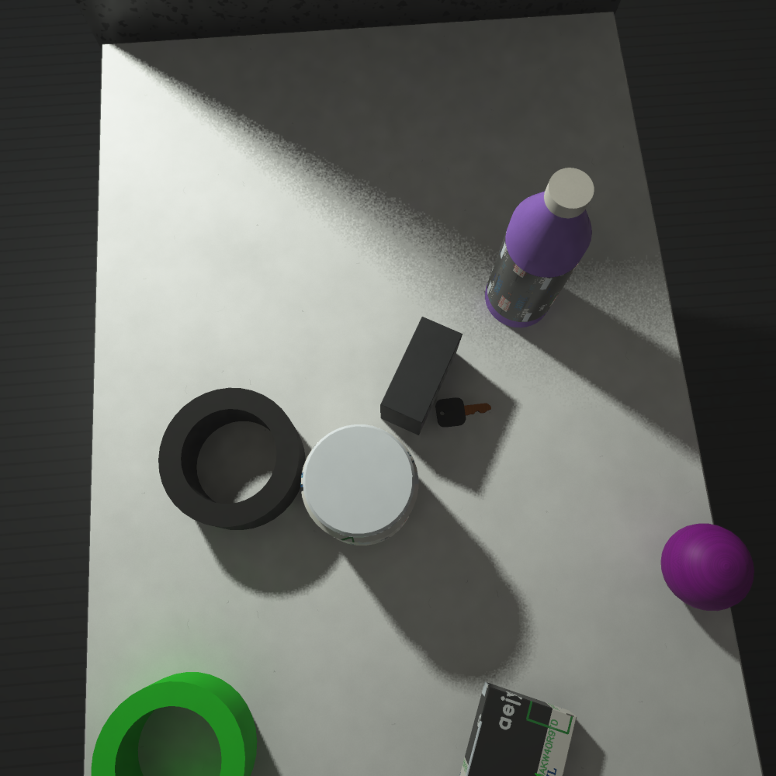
Out of the jar at [359, 484] and the key at [456, 411], which is closer in? -> jar
The block at [420, 375] or pixel [749, 538], which one's closer? -> block at [420, 375]
Pixel [141, 39] and pixel [508, 751]: which of them is farther from the lens? -> pixel [141, 39]
Please identify which of pixel [392, 429] and pixel [718, 549] is nearest the camera. -> pixel [718, 549]
Is pixel [507, 493] nearer than 0.3 m to the camera or not? (yes/no) -> no
Please verify whether the lens is less than 1 m from pixel [136, 504]. (yes/no) -> yes
